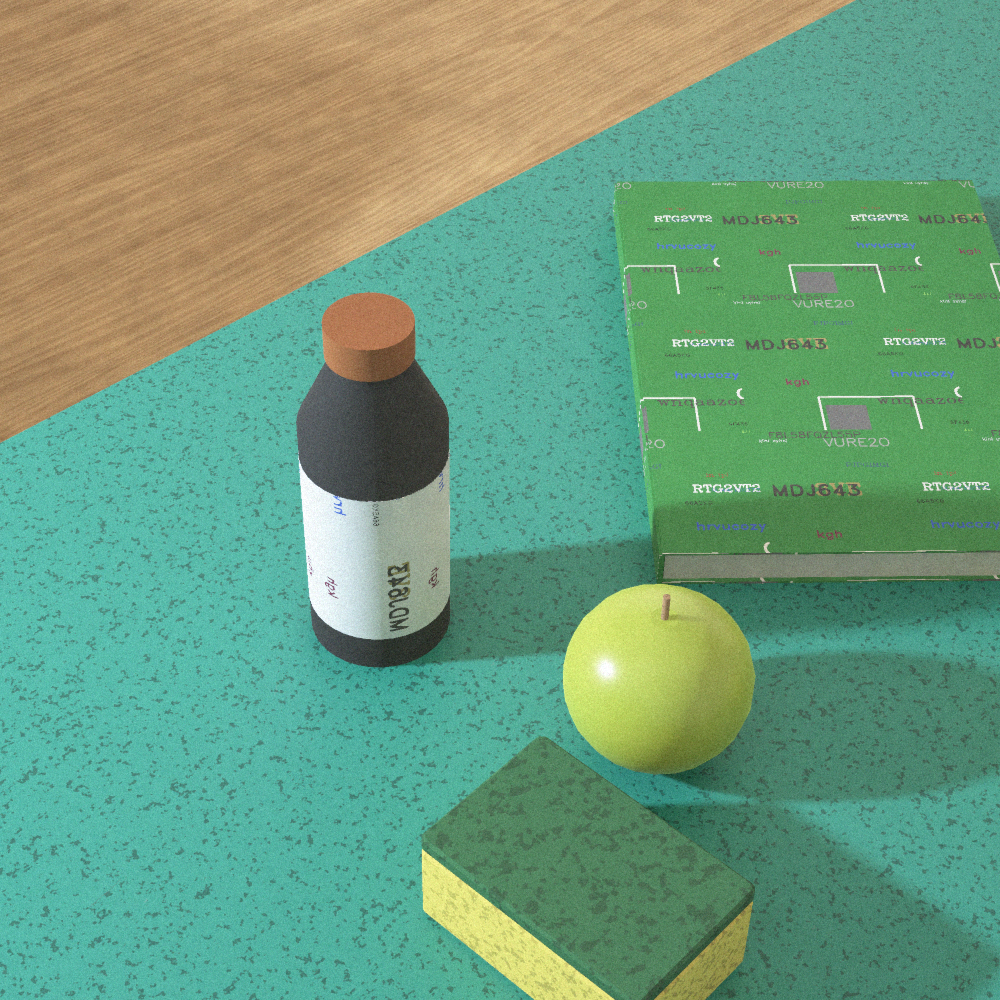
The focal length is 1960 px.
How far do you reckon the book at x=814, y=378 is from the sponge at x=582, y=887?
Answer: 0.289 meters
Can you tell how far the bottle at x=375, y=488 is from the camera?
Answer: 0.648 meters
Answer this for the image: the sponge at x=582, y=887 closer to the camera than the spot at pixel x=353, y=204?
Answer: yes
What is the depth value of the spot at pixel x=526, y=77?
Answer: 2.314 meters
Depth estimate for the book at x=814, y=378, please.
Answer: 0.804 meters
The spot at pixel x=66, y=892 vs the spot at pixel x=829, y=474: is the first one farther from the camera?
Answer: no
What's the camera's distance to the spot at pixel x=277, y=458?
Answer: 0.789 meters
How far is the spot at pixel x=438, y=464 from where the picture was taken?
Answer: 0.658 meters
